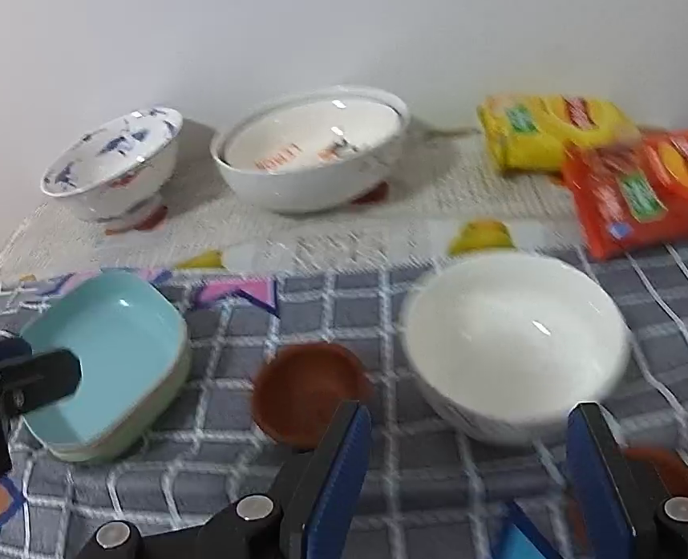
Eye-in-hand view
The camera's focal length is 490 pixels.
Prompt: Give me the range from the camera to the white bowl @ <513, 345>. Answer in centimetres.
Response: approximately 29.0 cm

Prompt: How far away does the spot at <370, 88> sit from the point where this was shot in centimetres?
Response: approximately 55.0 cm

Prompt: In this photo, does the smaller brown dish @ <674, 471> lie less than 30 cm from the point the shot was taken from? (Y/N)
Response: Y

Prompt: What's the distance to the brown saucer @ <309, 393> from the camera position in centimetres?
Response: approximately 30.4 cm

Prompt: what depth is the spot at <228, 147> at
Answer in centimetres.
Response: approximately 48.9 cm

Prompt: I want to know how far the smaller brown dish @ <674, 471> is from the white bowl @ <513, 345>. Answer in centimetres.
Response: approximately 12.6 cm

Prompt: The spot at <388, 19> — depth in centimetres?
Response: approximately 49.8 cm

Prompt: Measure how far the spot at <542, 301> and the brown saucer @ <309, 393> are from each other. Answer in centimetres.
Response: approximately 15.7 cm

